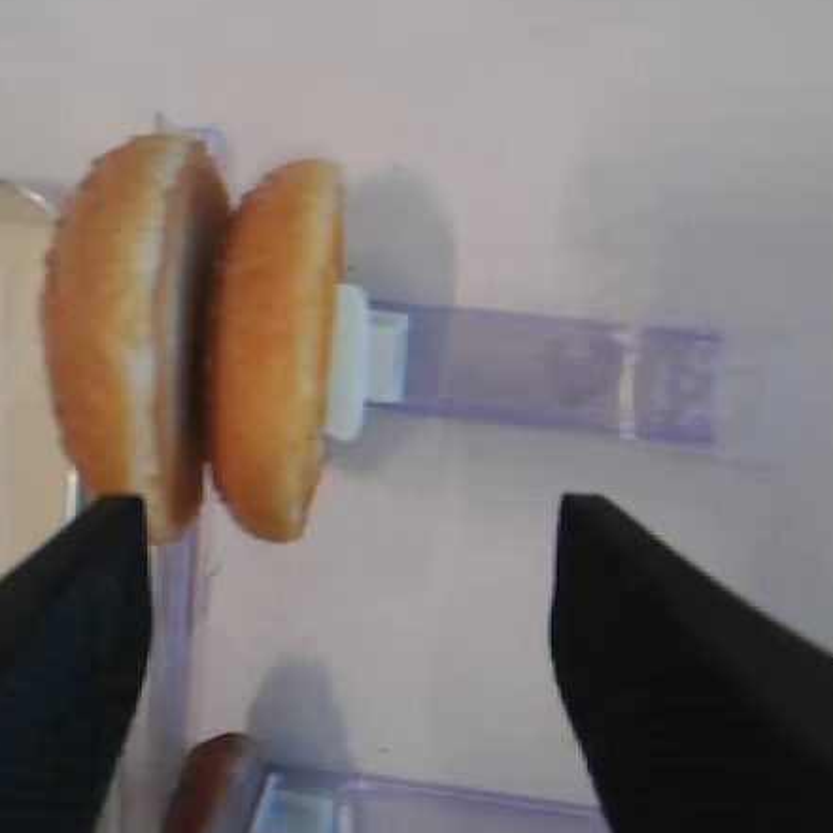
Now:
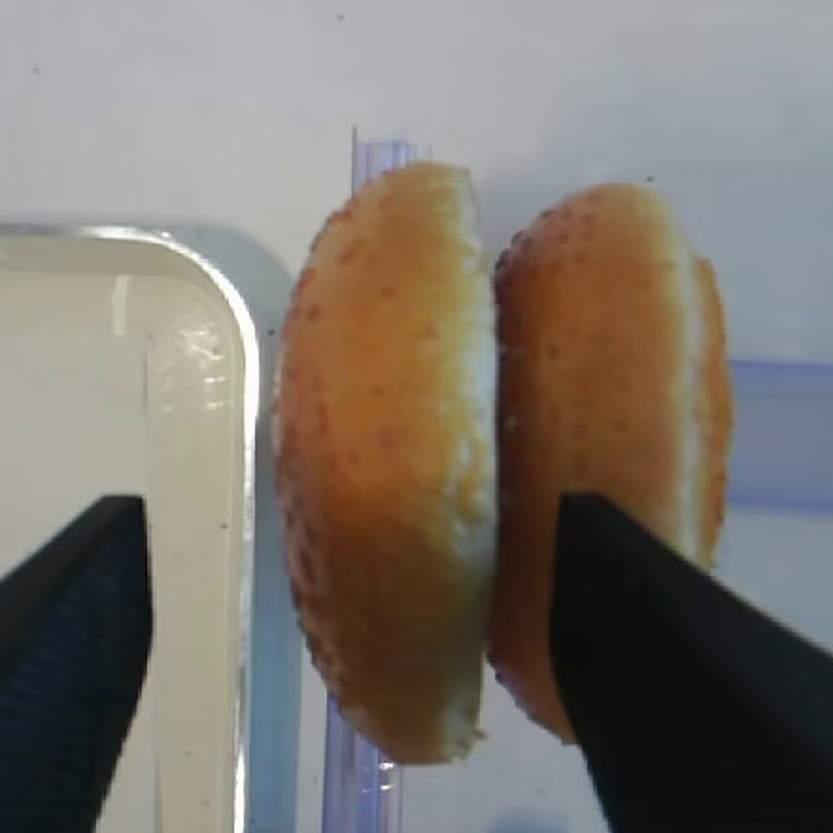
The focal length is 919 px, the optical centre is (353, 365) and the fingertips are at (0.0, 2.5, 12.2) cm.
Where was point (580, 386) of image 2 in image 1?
[245, 282]
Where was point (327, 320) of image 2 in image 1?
[67, 225]
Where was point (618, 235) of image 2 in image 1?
[288, 188]
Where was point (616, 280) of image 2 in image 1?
[277, 216]
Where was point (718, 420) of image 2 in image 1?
[326, 306]
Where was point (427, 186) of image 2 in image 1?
[149, 145]
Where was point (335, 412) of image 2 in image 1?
[64, 284]
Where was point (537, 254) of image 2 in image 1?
[243, 201]
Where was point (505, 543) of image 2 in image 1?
[202, 386]
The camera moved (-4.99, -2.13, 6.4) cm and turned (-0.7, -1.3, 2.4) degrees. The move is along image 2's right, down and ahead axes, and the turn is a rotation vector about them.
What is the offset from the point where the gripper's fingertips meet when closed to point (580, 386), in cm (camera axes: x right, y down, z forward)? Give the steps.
Same point in image 1: (245, 282)
Lens distortion: small
With the camera's turn undone = (245, 282) rotated by (0.7, 1.3, -2.4) degrees = (262, 275)
Disparity in x = 262 - 580 = -318 px
Pixels from centre = 262 - 353 = -91 px
Depth = (focal length * move right - pixels from centre * move ahead) / disparity = (919 * (-4.99) - (-91) * 6.4) / (-318) = (-4585.81 - (-582.4)) / (-318) = -4003.41 / (-318) = 12.6 cm
Right of the camera = (x - centre x) * depth / focal length = (580 - 353) * 12.6 / 919 = 3.1 cm
Down from the camera = (y - centre y) * depth / focal length = (386 - 365) * 12.6 / 919 = 0.3 cm
From the fingertips = (right, down, depth) - fingertips = (3.1, 0.3, 12.6) - (0.0, 2.5, 12.2) = (3.1, -2.2, 0.4) cm
Would the fingertips close on that exact spot? no
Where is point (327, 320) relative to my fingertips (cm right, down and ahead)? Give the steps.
Same point in image 1: (67, 225)
Lens distortion: small
With the camera's turn undone = (67, 225) rotated by (0.7, 1.3, -2.4) degrees = (83, 226)
Disparity in x = 83 - 327 = -244 px
Pixels from centre = 83 - 353 = -270 px
Depth = (focal length * move right - pixels from centre * move ahead) / disparity = (919 * (-4.99) - (-270) * 6.4) / (-244) = (-4585.81 - (-1728)) / (-244) = -2857.81 / (-244) = 11.7 cm
Right of the camera = (x - centre x) * depth / focal length = (327 - 353) * 11.7 / 919 = -0.3 cm
Down from the camera = (y - centre y) * depth / focal length = (320 - 365) * 11.7 / 919 = -0.6 cm
From the fingertips = (right, down, depth) - fingertips = (-0.3, -0.6, 11.7) - (0.0, 2.5, 12.2) = (-0.3, -3.1, -0.5) cm
Would the fingertips close on that exact spot? no
